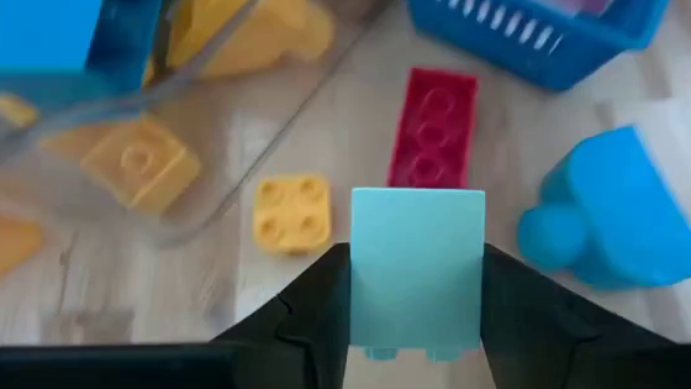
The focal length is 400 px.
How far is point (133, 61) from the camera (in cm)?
16.6
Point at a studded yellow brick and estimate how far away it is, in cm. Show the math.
Position in the image: (293, 214)
Edges: (253, 214), (331, 214)
Size in the image = 331 - 253 = 78 px
Actual size ~ 3.2 cm
Depth = focal length * actual size / size in the image = 400 * 3.2 / 78 = 16.4 cm
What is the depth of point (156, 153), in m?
0.169
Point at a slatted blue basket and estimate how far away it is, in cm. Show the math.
Position in the image: (547, 45)
Edges: (420, 29), (657, 29)
Size in the image = 657 - 420 = 237 px
Actual size ~ 10.8 cm
Depth = focal length * actual size / size in the image = 400 * 10.8 / 237 = 18.2 cm
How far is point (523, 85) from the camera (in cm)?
20.7
